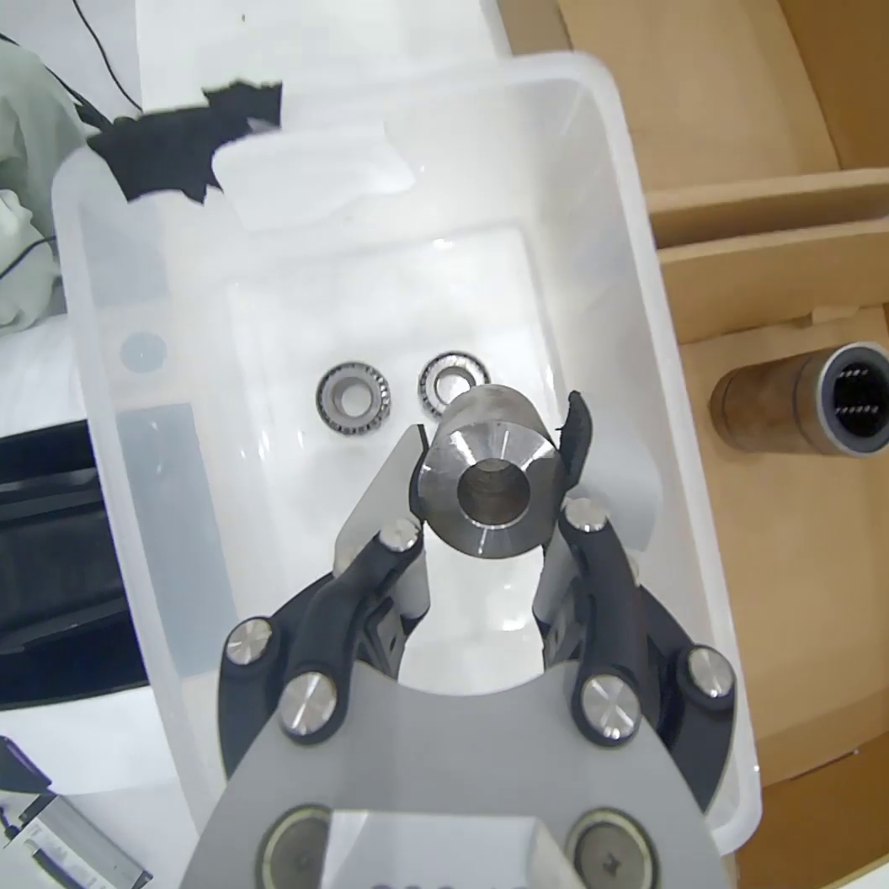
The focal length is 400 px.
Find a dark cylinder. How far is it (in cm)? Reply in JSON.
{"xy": [804, 407], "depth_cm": 16.7}
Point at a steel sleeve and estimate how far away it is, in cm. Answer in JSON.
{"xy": [492, 495], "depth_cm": 10.7}
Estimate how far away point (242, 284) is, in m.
0.217
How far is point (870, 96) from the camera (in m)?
0.206
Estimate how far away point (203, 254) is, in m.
0.196
